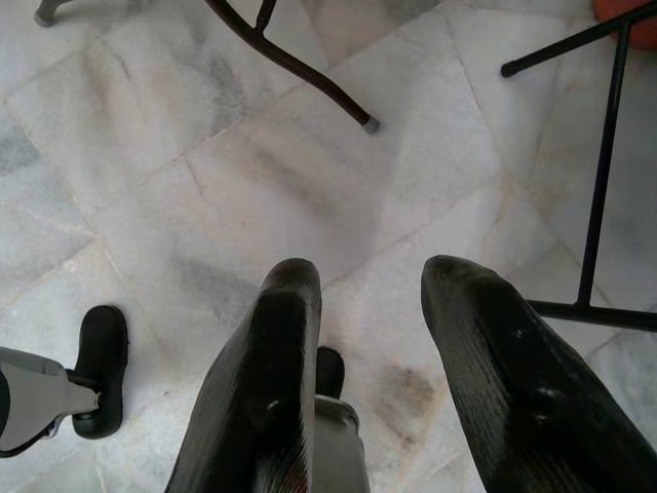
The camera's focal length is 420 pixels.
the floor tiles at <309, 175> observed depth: 698 mm
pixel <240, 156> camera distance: 702 mm
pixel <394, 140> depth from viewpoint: 709 mm
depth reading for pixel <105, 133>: 708 mm
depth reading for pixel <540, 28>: 746 mm
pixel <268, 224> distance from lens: 685 mm
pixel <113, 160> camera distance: 700 mm
